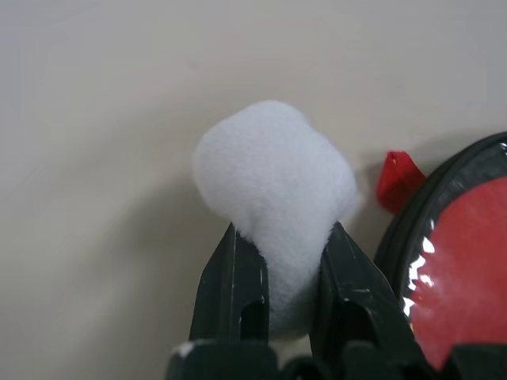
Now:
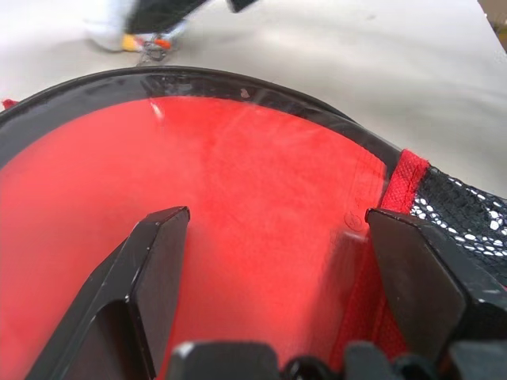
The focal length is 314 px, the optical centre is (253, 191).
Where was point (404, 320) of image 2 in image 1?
on the gripper
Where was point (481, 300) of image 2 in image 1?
on the gripper
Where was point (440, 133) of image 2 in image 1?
out of view
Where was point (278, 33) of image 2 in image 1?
out of view
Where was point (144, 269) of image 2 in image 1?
on the gripper
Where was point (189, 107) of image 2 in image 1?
out of view
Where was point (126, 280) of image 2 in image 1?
on the gripper
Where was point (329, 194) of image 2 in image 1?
out of view
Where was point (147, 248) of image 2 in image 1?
on the gripper
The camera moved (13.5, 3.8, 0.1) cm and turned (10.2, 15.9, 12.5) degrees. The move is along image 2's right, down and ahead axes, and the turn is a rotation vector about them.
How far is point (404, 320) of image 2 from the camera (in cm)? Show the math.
Match in image 1: it moves with the camera, so can't triangulate
Depth ≈ 7.9 cm
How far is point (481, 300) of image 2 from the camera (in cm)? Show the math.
Match in image 1: it moves with the camera, so can't triangulate
Depth ≈ 5.8 cm
